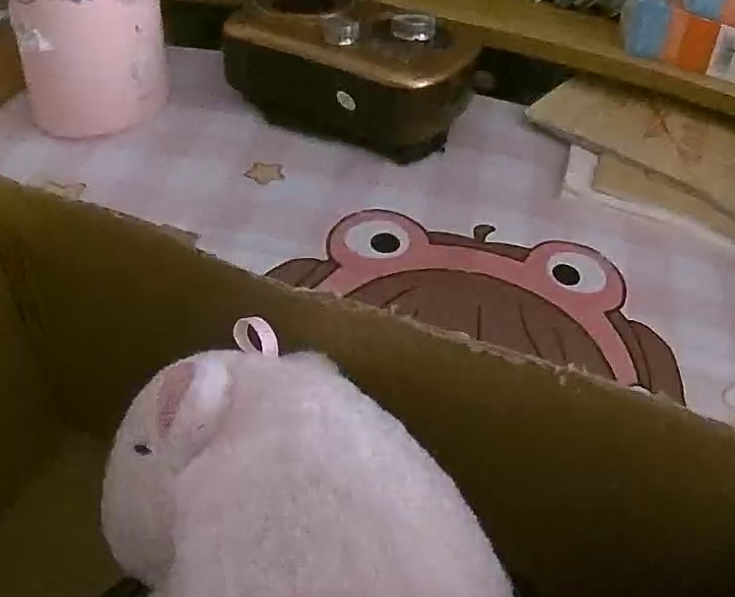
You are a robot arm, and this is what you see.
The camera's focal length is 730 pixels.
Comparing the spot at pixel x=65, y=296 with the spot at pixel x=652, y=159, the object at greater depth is the spot at pixel x=652, y=159.
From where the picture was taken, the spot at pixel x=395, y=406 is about 0.165 meters away.
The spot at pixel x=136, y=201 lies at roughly 0.357 meters from the camera.
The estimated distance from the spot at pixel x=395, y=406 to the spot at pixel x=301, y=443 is 0.057 meters.
